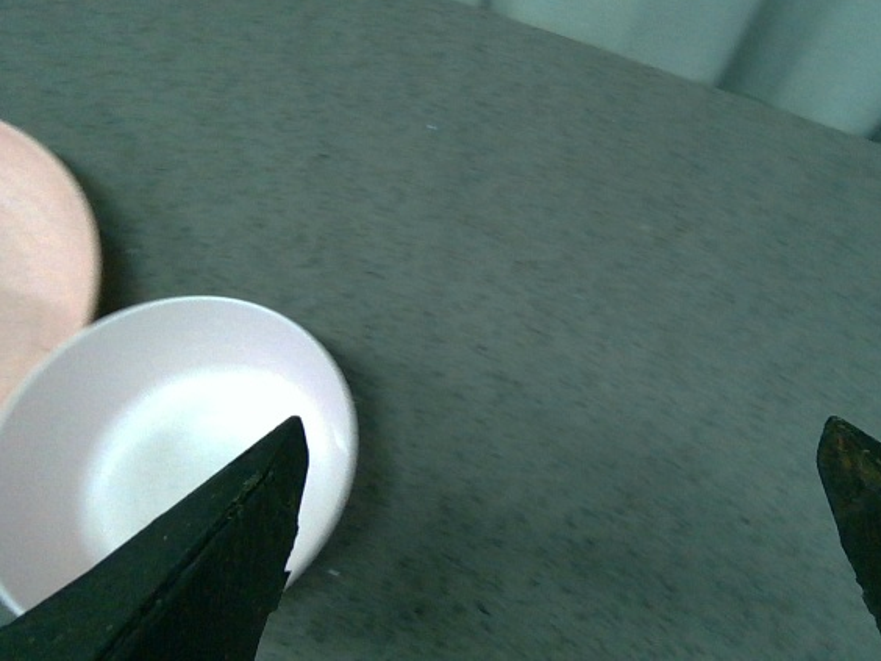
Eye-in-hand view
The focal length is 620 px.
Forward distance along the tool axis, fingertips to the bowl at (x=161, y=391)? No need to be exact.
12 centimeters in the pointing direction.

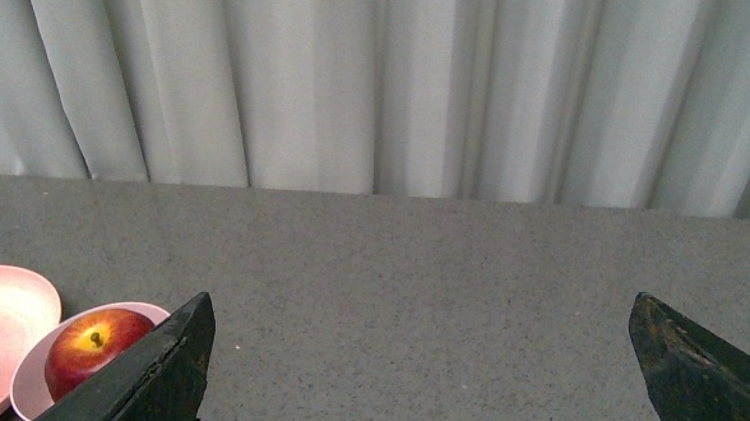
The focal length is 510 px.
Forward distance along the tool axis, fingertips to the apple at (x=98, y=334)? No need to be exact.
18 centimeters in the pointing direction.

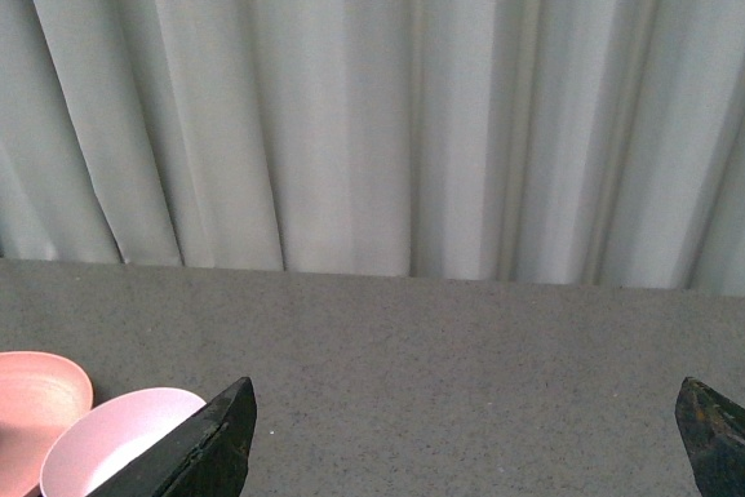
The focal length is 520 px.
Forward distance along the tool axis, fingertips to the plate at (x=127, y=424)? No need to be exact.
23 centimeters in the pointing direction.

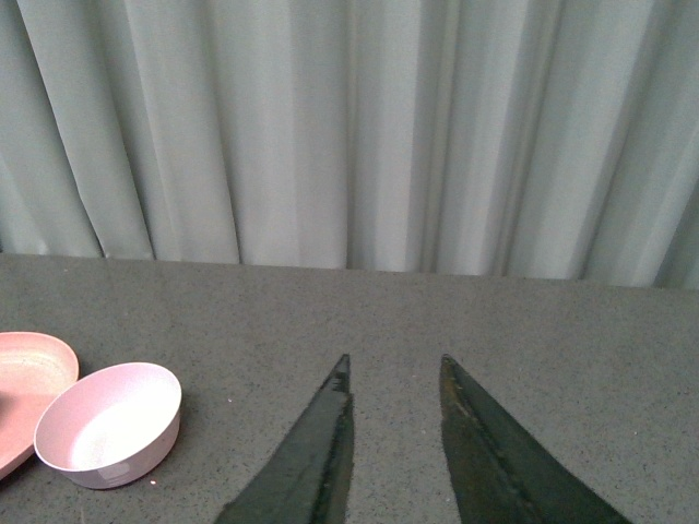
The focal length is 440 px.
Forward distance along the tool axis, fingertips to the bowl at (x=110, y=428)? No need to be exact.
21 centimeters in the pointing direction.

